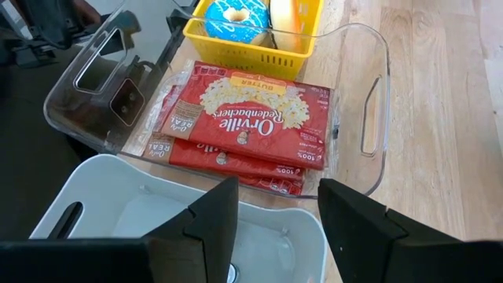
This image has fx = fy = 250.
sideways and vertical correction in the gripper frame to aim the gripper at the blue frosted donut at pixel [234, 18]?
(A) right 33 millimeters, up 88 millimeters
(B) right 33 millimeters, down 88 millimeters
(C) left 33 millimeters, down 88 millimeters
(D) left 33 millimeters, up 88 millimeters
D

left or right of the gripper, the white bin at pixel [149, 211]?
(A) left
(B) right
A

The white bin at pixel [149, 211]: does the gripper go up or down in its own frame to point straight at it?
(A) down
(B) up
A

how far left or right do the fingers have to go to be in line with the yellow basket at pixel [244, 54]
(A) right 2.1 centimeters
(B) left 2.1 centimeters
B

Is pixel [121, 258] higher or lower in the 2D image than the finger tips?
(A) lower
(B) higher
A

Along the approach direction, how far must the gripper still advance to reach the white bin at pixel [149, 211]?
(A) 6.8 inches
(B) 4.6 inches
B

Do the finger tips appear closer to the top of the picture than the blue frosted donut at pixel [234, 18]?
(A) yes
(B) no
B

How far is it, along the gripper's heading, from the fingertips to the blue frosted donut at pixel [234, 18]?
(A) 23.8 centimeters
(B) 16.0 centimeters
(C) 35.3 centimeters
A

